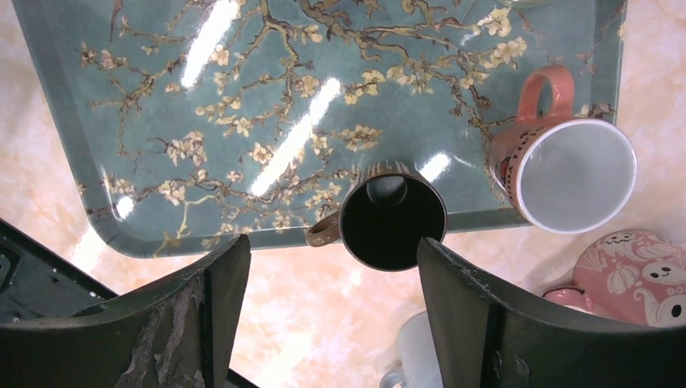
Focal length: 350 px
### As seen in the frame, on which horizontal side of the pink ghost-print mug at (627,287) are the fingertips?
left

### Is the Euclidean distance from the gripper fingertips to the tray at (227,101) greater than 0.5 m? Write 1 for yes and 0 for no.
0

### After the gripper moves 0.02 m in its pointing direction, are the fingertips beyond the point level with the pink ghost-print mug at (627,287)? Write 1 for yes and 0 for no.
0

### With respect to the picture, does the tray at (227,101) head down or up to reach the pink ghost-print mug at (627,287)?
down

